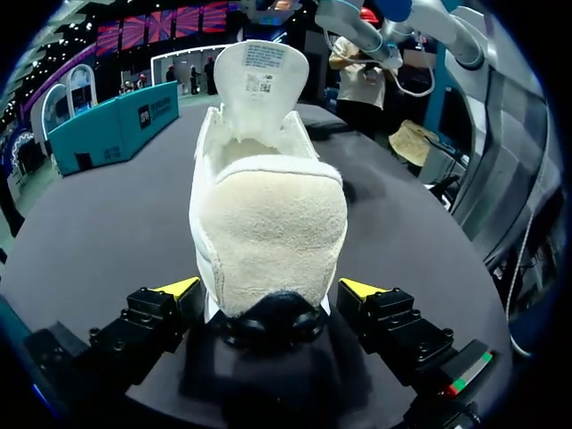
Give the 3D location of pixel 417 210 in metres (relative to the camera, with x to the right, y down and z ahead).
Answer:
(0.223, -0.006, 0.245)

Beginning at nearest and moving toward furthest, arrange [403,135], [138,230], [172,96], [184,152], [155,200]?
[138,230] → [155,200] → [184,152] → [172,96] → [403,135]

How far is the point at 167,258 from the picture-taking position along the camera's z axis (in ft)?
0.504

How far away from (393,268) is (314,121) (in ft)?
1.683

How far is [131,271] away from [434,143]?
1.376 meters

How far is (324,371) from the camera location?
96mm

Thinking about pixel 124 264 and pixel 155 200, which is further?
pixel 155 200

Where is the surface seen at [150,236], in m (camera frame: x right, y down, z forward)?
(-0.139, 0.024, 0.169)

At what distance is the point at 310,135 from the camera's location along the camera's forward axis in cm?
42.8

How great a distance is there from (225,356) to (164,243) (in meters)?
0.123

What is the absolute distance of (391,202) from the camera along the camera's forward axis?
0.252m

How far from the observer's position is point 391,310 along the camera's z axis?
6.2 centimetres

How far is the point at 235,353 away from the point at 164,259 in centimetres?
10.7

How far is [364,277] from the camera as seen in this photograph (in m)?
0.157

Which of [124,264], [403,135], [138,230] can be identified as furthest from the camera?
[403,135]

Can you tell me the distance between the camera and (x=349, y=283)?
9.6cm

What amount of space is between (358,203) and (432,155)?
42.52 inches

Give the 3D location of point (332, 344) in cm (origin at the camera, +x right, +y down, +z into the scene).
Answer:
(4.0, 9.7, 11.2)

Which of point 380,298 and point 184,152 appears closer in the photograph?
point 380,298

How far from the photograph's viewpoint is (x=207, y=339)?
0.353ft

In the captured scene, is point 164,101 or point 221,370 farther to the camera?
point 164,101

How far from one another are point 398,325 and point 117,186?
1.232ft

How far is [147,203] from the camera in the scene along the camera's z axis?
207mm
